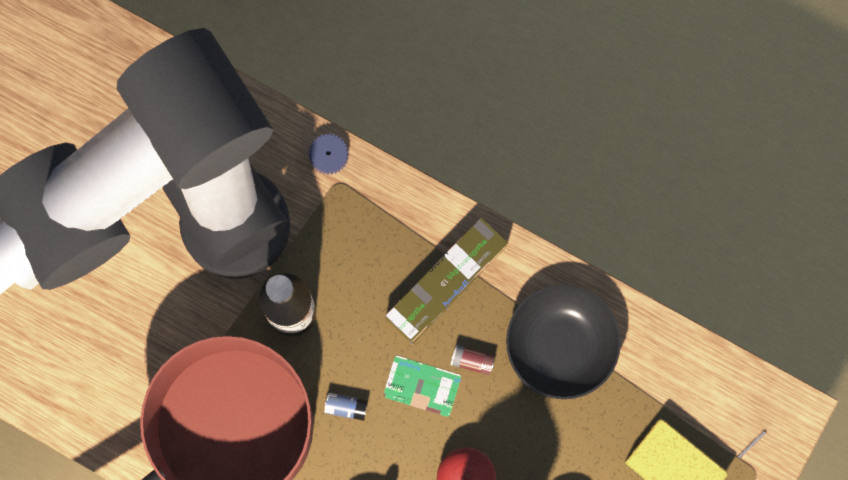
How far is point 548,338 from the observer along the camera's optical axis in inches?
91.06

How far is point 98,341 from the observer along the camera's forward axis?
7.597 feet

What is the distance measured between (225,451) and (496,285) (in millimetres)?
393

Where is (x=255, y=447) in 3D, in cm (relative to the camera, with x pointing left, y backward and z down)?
(20.7, -228.9, 25.5)

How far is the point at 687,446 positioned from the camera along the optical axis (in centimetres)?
226.1

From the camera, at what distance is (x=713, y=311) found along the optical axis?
307.0cm

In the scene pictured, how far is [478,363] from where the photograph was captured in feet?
7.500

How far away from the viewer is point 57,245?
1.844m

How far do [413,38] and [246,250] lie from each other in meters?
1.014

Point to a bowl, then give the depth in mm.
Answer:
(563, 342), 2312 mm

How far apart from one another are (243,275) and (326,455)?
0.245m

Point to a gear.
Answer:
(332, 159)

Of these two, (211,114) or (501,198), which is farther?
(501,198)

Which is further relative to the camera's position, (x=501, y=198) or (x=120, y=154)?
(x=501, y=198)

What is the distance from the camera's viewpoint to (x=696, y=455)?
2260 mm

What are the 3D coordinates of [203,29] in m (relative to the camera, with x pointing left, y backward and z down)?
(0.205, -1.735, -0.196)

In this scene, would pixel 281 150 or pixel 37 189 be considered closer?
pixel 37 189

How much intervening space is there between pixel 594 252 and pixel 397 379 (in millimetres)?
852

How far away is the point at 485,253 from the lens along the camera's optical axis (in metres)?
2.296
